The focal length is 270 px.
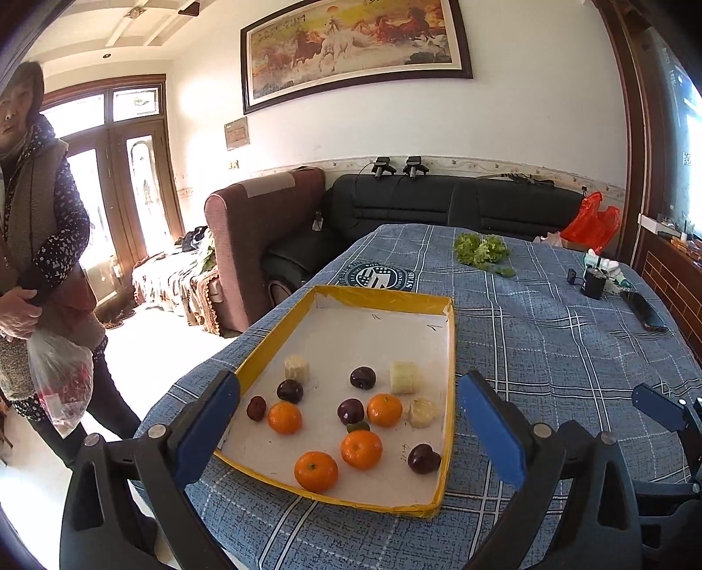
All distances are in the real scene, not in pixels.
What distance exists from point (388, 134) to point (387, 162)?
0.701 feet

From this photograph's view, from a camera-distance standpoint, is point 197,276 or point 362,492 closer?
point 362,492

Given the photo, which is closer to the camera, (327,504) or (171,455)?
(171,455)

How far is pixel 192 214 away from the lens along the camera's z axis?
271.7cm

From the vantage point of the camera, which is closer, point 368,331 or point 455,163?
point 368,331

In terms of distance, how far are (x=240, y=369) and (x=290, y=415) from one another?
3.15 inches

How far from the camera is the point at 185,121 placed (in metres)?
2.12

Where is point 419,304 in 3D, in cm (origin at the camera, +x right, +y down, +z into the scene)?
(10.7, 1.5, 40.9)

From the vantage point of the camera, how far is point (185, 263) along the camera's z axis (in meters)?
1.80

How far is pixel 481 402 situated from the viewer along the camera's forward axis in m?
0.08

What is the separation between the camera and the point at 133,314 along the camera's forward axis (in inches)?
76.73

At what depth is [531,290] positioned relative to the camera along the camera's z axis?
0.42 metres

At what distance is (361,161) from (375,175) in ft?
0.89

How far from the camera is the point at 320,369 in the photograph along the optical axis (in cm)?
33.0

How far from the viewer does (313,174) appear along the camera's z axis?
5.858 feet

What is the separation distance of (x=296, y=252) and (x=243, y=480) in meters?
1.31

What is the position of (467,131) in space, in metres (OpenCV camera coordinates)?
(0.758, -1.056, 1.391)
